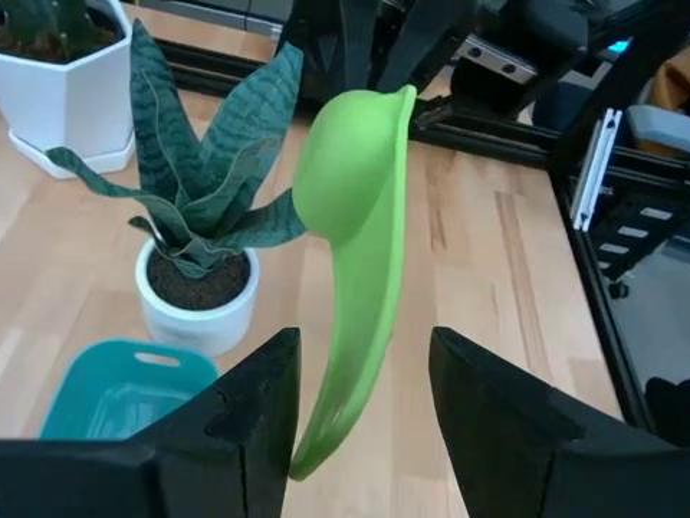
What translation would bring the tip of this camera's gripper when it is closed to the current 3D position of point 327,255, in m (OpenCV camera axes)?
(-0.024, -0.024, 0.394)

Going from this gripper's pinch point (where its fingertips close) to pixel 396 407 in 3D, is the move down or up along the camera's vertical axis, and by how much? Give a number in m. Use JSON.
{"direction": "down", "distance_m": 0.113}

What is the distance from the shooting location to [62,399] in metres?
0.304

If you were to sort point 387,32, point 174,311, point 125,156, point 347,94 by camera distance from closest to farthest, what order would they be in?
1. point 347,94
2. point 387,32
3. point 174,311
4. point 125,156

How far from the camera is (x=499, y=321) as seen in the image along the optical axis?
1.666 feet

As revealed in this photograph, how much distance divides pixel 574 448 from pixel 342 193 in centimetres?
12.0

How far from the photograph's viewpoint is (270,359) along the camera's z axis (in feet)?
0.281

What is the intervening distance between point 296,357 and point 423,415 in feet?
1.183

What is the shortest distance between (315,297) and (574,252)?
1.173ft

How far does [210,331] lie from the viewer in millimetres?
362

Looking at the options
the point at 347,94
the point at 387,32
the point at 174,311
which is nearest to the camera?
the point at 347,94

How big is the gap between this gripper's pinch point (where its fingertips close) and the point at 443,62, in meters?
0.172

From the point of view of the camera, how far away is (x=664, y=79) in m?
1.346

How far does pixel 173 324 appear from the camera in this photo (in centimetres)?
34.9

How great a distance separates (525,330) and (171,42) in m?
0.593

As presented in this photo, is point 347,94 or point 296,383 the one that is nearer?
point 296,383

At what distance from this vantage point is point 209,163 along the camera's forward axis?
0.323 metres

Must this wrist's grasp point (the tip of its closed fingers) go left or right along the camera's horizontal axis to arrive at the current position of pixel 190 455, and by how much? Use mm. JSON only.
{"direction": "left", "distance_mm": 18}

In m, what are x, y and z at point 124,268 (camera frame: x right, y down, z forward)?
(-0.211, 0.009, 0.433)

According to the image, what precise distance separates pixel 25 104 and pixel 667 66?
1563mm

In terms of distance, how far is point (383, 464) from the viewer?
0.386 meters

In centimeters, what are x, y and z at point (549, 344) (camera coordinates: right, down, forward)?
(21.7, 9.1, 50.5)

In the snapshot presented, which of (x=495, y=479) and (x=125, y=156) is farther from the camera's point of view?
(x=125, y=156)

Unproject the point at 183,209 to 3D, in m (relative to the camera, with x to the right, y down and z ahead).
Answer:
(-0.105, -0.032, 0.297)

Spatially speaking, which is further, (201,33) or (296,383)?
(201,33)

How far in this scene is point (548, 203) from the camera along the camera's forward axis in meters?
0.658

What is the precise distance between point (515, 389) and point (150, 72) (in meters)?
0.283
